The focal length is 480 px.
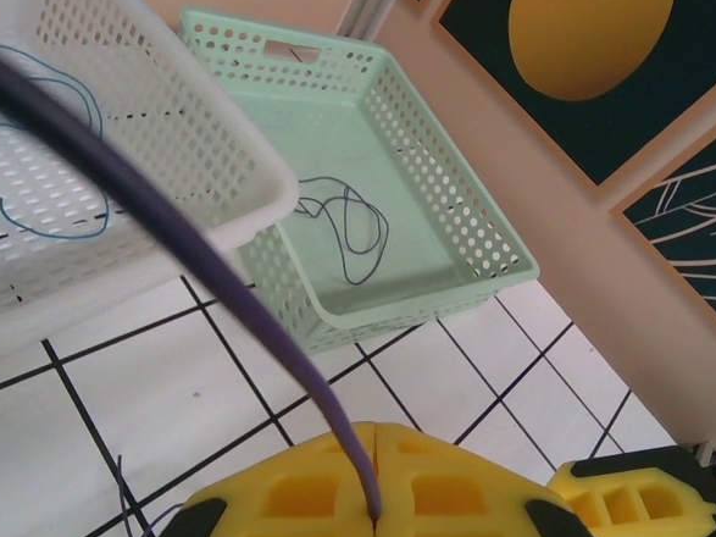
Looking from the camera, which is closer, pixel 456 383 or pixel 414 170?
pixel 456 383

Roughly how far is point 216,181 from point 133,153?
0.306 feet

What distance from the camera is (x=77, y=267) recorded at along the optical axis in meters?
0.332

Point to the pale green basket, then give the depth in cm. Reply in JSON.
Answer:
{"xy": [456, 208], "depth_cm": 52.2}

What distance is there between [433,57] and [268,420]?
547 millimetres

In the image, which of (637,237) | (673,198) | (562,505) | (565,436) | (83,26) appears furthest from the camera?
(637,237)

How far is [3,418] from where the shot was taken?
27.0cm

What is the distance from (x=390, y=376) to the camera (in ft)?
1.338

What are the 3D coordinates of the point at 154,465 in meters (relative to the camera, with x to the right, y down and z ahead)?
(-0.122, 0.118, 0.290)

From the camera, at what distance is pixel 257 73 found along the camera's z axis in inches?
20.35

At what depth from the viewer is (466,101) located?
25.84 inches

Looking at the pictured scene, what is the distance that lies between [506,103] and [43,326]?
577 mm

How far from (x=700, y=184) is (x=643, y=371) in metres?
0.239

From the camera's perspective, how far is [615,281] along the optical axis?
590 millimetres

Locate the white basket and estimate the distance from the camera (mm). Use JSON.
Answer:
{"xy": [250, 171], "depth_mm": 343}

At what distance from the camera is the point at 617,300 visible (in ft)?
1.948

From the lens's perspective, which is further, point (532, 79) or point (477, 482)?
point (532, 79)

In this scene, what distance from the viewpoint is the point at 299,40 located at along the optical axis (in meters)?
0.508

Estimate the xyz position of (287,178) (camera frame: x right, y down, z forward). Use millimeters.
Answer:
(-48, -61, 329)
